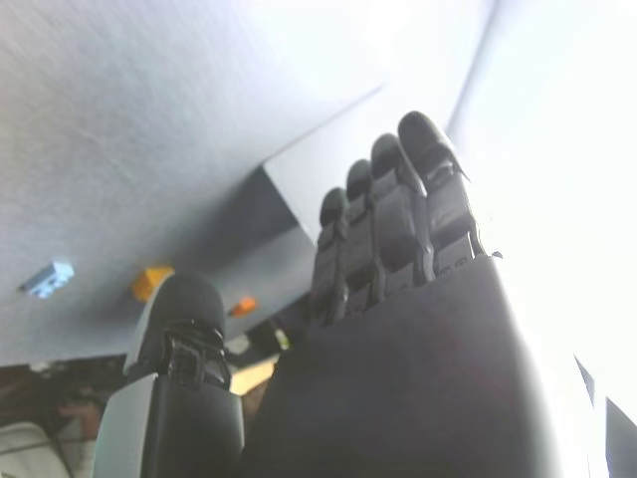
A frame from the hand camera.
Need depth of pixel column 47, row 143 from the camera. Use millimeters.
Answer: It's 172 millimeters away.
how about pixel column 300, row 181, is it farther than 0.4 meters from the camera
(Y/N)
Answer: N
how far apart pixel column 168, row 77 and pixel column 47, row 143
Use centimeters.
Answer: The distance is about 7.4 centimeters.
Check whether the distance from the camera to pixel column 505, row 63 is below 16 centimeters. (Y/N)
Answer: N
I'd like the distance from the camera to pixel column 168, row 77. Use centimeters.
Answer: Its depth is about 18.0 centimeters.
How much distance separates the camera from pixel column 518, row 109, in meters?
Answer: It's roughly 0.361 meters from the lens.
